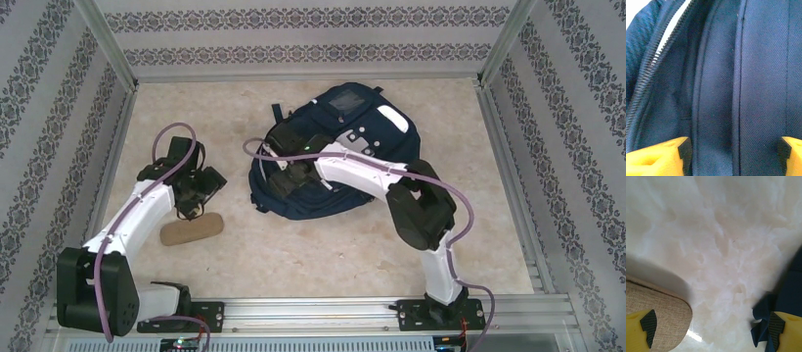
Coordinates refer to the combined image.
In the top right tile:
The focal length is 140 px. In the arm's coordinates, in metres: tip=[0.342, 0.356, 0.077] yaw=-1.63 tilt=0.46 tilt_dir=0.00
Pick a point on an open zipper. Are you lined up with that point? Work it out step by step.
Open zipper: pixel (646, 81)
Going straight down, the gripper lands at: (735, 144)
Error right in the picture ≈ -0.052 m
Error up in the picture ≈ 0.040 m
Picture right, in the arm's axes = (cos(yaw), sin(yaw)) = (cos(-1.63), sin(-1.63)) = (-0.059, -0.998)
Picture up, in the arm's axes = (-sin(yaw), cos(yaw)) = (0.998, -0.059)
Move = error right × picture right + error up × picture up = -0.052 × (-0.059, -0.998) + 0.040 × (0.998, -0.059) = (0.043, 0.050) m
Goal = tip + move = (0.342, 0.356) + (0.043, 0.050) = (0.385, 0.406) m
Distance to move = √(0.043² + 0.050²) = 0.066 m
Lined up (within 0.02 m)? 0.066 ≥ 0.02, so no
